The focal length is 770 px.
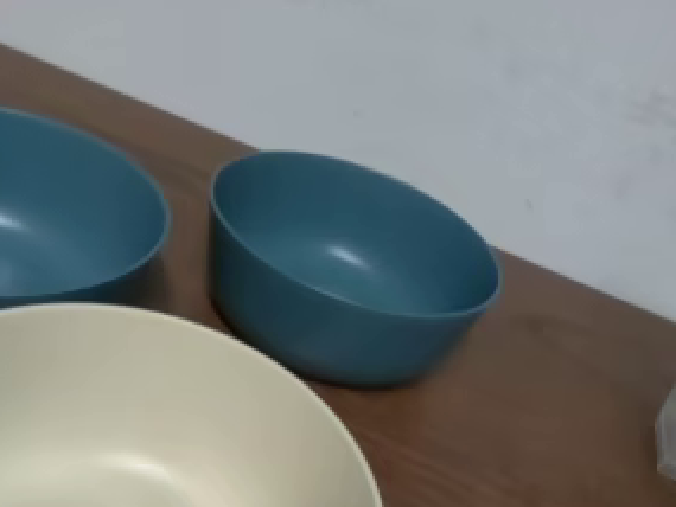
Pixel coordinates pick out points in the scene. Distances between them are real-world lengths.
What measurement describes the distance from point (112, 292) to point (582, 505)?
254 millimetres

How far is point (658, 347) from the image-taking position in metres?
0.568

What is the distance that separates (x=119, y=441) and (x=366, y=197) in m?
0.251

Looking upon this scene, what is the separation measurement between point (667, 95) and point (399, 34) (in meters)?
0.198

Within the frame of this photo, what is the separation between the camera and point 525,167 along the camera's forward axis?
1.974 feet

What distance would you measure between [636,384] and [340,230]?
222 mm

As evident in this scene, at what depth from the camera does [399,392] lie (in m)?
0.420

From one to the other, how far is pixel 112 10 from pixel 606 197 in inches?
16.62

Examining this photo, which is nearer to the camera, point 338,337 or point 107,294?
point 107,294

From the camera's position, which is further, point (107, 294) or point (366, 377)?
point (366, 377)

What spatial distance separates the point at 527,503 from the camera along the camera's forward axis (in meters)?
0.375

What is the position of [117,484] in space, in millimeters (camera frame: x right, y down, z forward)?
(-86, 90, 293)

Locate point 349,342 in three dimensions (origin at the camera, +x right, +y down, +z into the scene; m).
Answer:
(0.006, 0.043, 0.371)

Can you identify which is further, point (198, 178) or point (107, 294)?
point (198, 178)

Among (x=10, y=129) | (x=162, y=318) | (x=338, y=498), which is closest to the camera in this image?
(x=338, y=498)

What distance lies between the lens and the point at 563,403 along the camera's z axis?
464 millimetres

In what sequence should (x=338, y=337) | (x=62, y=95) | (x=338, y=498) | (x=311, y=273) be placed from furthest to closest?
(x=62, y=95) → (x=311, y=273) → (x=338, y=337) → (x=338, y=498)

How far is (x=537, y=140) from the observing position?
59.1cm

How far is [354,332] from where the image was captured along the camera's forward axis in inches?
14.37

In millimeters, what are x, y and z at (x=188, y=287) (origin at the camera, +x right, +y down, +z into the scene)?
(-86, 20, 443)

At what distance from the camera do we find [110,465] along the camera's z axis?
11.70 inches

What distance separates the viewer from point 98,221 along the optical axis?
0.407 m

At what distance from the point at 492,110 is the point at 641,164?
0.117m
